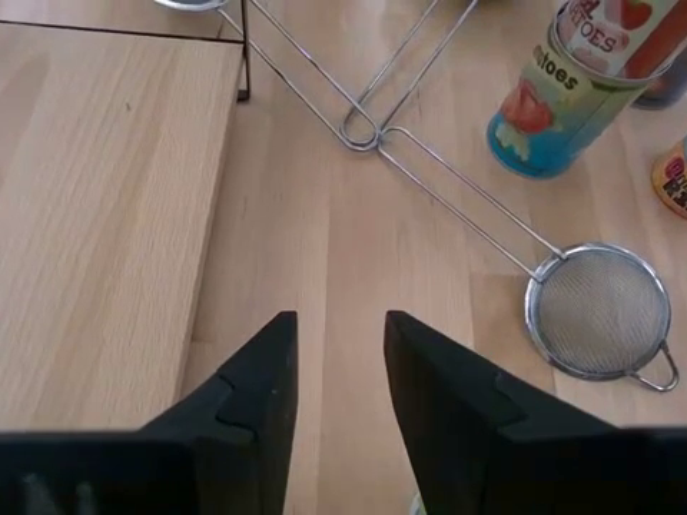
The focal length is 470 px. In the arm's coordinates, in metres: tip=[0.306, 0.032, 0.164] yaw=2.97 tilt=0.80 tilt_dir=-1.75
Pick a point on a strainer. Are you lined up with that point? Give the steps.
Strainer: at (600, 309)
Spot straight below the gripper: (323, 419)
Offset right in the picture ~ 0.164 m
Offset up in the picture ~ 0.058 m
Picture right, in the arm's axes = (cos(yaw), sin(yaw)) = (cos(2.97), sin(2.97)) = (-0.985, 0.171)
Picture up, in the arm's axes = (-sin(yaw), cos(yaw)) = (-0.171, -0.985)
Move = offset right * picture right + offset up * picture up = 0.164 * (-0.985, 0.171) + 0.058 * (-0.171, -0.985) = (-0.171, -0.029) m
Target = tip + move = (0.306, 0.032) + (-0.171, -0.029) = (0.135, 0.003) m
Length of the move = sqrt((-0.171)**2 + (-0.029)**2) = 0.173 m
Lined up (within 0.02 m)? 0.173 >= 0.02, so no
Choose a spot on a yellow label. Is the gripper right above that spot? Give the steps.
Yellow label: at (676, 183)
Spot straight below the gripper: (323, 419)
Offset right in the picture ~ 0.248 m
Offset up in the picture ~ 0.153 m
Picture right, in the arm's axes = (cos(yaw), sin(yaw)) = (cos(2.97), sin(2.97)) = (-0.985, 0.171)
Picture up, in the arm's axes = (-sin(yaw), cos(yaw)) = (-0.171, -0.985)
Move = offset right * picture right + offset up * picture up = 0.248 * (-0.985, 0.171) + 0.153 * (-0.171, -0.985) = (-0.270, -0.108) m
Target = tip + move = (0.306, 0.032) + (-0.270, -0.108) = (0.036, -0.076) m
Length of the move = sqrt((-0.270)**2 + (-0.108)**2) = 0.291 m
Lined up (within 0.02 m)? 0.291 >= 0.02, so no
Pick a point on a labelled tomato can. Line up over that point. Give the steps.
Labelled tomato can: at (564, 99)
Spot straight below the gripper: (323, 419)
Offset right in the picture ~ 0.146 m
Offset up in the picture ~ 0.173 m
Picture right, in the arm's axes = (cos(yaw), sin(yaw)) = (cos(2.97), sin(2.97)) = (-0.985, 0.171)
Picture up, in the arm's axes = (-sin(yaw), cos(yaw)) = (-0.171, -0.985)
Move = offset right * picture right + offset up * picture up = 0.146 * (-0.985, 0.171) + 0.173 * (-0.171, -0.985) = (-0.173, -0.145) m
Target = tip + move = (0.306, 0.032) + (-0.173, -0.145) = (0.133, -0.113) m
Length of the move = sqrt((-0.173)**2 + (-0.145)**2) = 0.226 m
Already lined up (within 0.02 m)? 0.226 >= 0.02, so no
